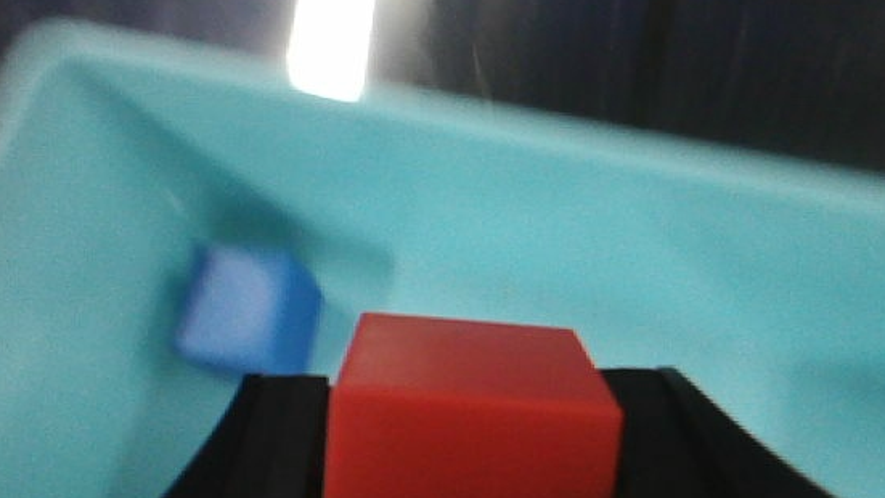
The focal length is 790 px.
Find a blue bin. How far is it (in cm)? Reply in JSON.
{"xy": [803, 288], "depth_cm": 22.3}
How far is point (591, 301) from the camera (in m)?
0.28
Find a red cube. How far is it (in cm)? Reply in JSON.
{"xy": [476, 429], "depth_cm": 9.1}
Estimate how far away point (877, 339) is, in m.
0.24
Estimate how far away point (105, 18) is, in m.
0.38
